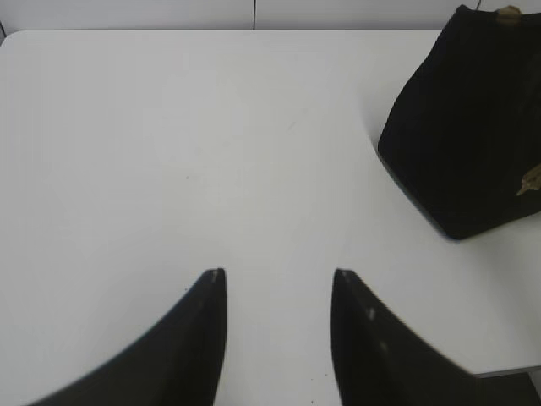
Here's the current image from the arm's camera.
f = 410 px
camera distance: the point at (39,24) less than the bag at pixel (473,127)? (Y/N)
N.
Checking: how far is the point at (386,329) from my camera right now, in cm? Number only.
8.5
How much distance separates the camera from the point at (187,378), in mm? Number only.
75
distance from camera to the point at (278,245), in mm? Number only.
361
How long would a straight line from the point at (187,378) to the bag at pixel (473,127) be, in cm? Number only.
32.9
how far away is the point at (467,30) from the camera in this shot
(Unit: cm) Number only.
32.0
